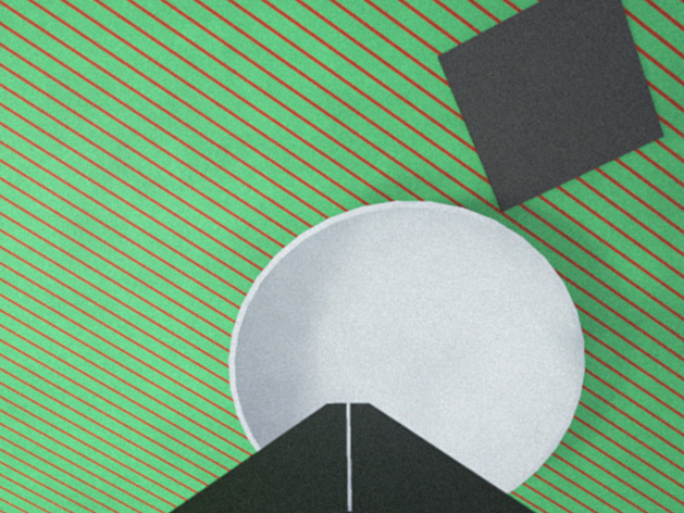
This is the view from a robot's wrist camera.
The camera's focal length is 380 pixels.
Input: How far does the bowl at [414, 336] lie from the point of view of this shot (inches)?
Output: 9.6 inches.
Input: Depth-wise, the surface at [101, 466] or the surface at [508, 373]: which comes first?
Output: The surface at [508, 373].
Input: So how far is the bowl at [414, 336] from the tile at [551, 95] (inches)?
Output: 6.4 inches.
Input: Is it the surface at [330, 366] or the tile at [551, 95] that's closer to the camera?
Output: The tile at [551, 95].
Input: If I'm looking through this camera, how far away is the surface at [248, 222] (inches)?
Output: 9.3 inches.
